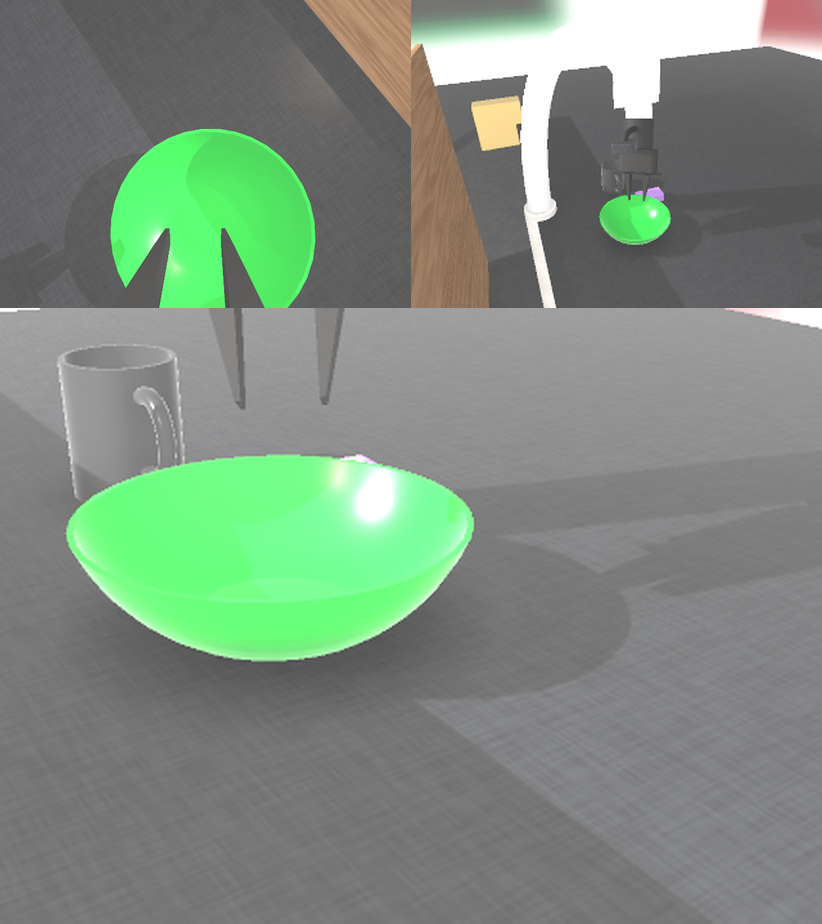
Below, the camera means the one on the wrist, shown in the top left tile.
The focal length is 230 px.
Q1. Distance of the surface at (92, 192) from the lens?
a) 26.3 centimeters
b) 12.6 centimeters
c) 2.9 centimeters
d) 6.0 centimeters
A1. a

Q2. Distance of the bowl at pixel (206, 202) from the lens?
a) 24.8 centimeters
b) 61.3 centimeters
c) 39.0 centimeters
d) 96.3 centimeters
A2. a

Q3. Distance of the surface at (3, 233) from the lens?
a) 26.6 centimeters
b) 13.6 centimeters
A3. a

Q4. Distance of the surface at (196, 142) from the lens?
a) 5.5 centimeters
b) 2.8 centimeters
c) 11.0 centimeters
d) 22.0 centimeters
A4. d

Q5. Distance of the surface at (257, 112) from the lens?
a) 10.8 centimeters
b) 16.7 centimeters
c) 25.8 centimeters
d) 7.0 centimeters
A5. c

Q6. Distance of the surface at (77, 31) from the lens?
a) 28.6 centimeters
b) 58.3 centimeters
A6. a

